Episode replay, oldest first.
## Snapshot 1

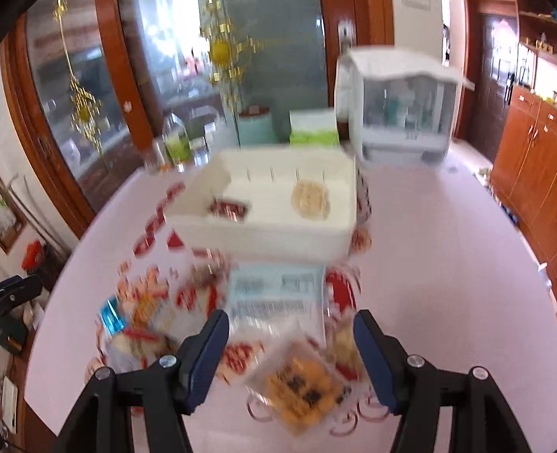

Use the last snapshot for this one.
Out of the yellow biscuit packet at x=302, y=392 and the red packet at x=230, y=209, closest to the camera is the yellow biscuit packet.
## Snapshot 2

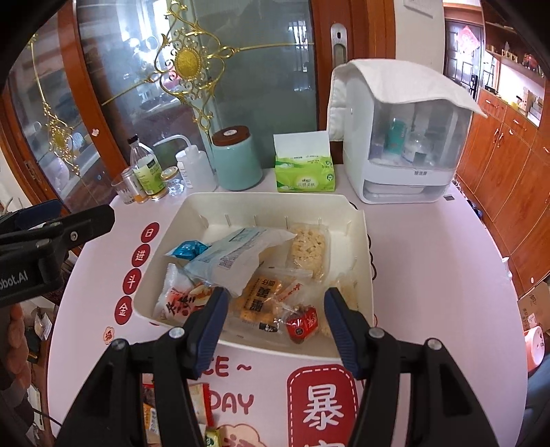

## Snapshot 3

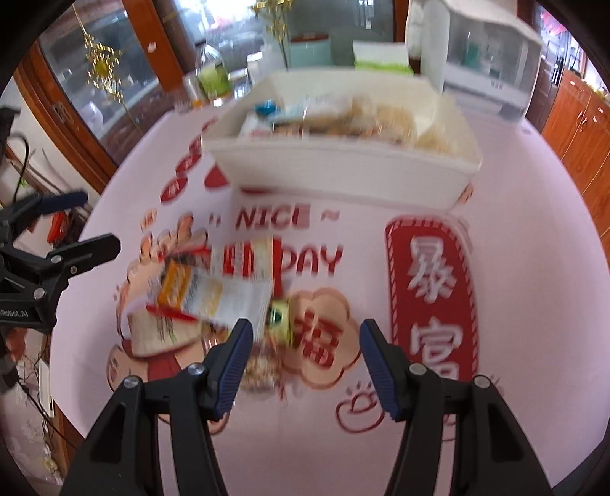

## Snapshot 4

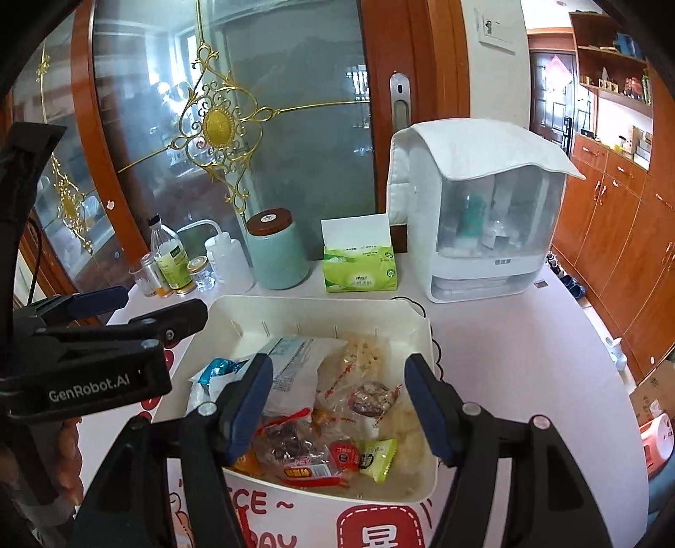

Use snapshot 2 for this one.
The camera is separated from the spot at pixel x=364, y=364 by 6.2 cm.
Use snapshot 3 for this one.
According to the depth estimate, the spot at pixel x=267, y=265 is 23.5 cm from the camera.
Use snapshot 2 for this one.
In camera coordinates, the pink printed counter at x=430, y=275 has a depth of 30.5 cm.
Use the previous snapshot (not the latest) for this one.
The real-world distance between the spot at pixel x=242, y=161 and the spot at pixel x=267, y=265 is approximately 12.6 cm.
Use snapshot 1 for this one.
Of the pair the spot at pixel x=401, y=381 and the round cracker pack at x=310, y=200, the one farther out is the round cracker pack at x=310, y=200.
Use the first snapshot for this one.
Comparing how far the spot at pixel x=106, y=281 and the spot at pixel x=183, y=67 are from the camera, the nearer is the spot at pixel x=106, y=281.
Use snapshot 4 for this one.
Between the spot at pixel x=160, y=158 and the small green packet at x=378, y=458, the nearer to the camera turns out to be the small green packet at x=378, y=458.
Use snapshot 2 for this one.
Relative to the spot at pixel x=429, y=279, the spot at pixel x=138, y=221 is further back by 18.7 cm.
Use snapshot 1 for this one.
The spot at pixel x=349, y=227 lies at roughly 30.0 cm from the camera.
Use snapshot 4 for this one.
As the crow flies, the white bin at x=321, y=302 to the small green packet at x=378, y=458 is 21.3 cm.
